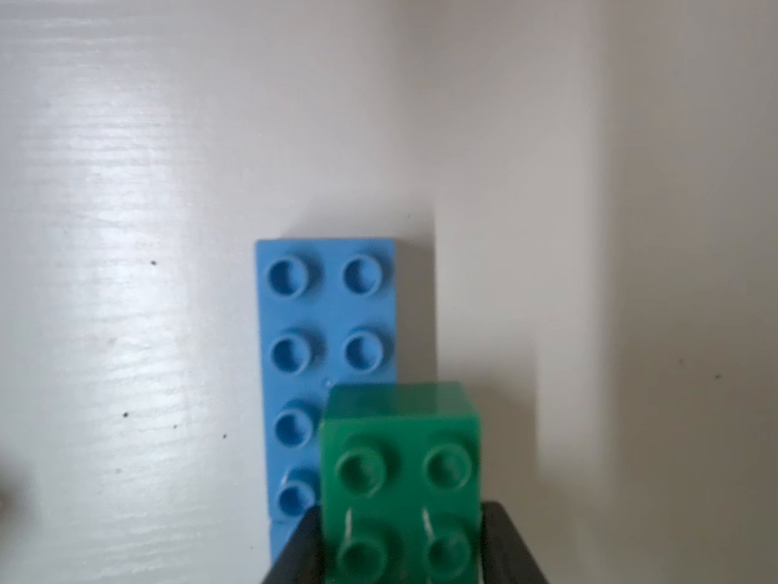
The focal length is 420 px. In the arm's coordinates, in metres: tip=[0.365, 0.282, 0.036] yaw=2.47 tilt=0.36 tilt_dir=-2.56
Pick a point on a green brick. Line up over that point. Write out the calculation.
Green brick: at (399, 445)
Where the gripper would land: (393, 536)
Error right in the image ≈ -0.001 m
Error up in the image ≈ 0.026 m
Image right, in the arm's axes = (cos(yaw), sin(yaw)) = (cos(2.47), sin(2.47)) = (-0.783, 0.622)
Image up, in the arm's axes = (-sin(yaw), cos(yaw)) = (-0.622, -0.783)
Move = error right × image right + error up × image up = -0.001 × (-0.783, 0.622) + 0.026 × (-0.622, -0.783) = (-0.015, -0.021) m
New position = tip + move = (0.365, 0.282) + (-0.015, -0.021) = (0.350, 0.261) m
Distance to move = √((-0.015)² + (-0.021)²) = 0.026 m
Lined up before the move (within 0.02 m)? 0.026 ≥ 0.02, so no
